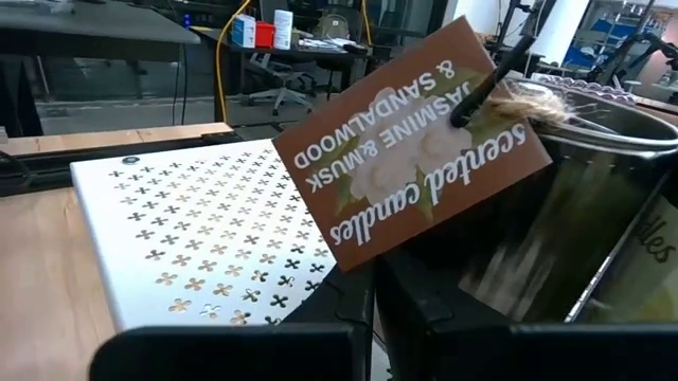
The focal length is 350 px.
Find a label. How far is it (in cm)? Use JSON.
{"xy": [389, 169], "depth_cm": 8.8}
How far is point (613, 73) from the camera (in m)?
2.632
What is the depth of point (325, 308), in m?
0.062
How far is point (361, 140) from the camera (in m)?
0.090
